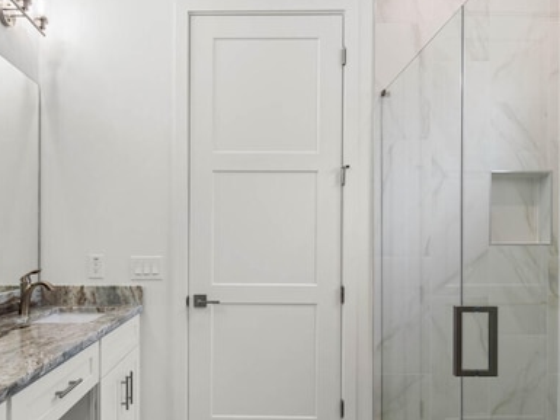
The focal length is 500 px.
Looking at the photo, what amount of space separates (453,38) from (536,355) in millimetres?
1159

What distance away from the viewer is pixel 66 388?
147cm

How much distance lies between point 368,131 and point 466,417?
1.46 m

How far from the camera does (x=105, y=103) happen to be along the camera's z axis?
8.37 feet

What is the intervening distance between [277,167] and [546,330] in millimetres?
1478

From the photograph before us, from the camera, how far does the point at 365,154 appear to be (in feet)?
8.64

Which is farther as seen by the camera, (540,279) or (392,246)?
(392,246)

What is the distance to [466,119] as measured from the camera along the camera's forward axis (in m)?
1.79

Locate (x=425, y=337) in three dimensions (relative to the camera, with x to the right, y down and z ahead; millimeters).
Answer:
(594, 532, 2075)

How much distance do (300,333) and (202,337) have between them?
0.51 metres

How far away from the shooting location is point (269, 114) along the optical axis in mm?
2624

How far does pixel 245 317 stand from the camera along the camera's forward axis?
2.55m

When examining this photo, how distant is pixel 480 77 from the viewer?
1.72 meters

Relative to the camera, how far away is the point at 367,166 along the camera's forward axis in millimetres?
2627

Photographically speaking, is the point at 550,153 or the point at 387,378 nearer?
the point at 550,153

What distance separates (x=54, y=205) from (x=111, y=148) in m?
0.42

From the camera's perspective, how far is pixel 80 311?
236 centimetres

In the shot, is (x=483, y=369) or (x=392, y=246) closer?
(x=483, y=369)

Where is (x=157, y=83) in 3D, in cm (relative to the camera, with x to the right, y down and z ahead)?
(-64, -65, 258)

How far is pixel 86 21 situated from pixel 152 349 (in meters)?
1.74

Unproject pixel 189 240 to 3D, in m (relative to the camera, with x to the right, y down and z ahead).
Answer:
(-0.47, 0.16, 2.55)
